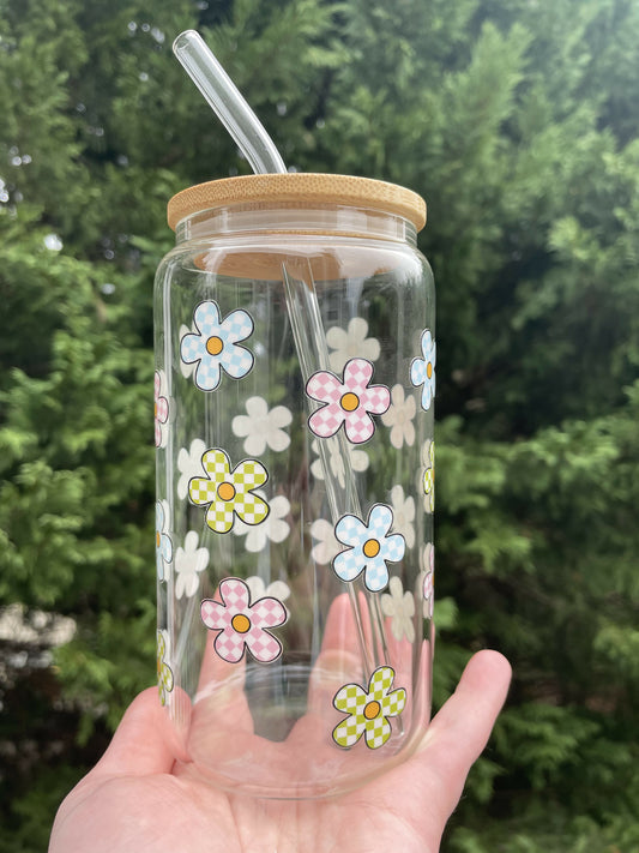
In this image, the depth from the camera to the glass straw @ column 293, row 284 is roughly 10.7 in.
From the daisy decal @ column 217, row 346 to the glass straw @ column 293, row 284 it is 1.0 in.
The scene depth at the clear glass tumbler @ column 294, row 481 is 11.4 in.
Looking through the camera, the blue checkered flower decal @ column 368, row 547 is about 10.6 in away.
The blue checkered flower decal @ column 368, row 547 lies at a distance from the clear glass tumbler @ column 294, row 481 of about 1.3 in.
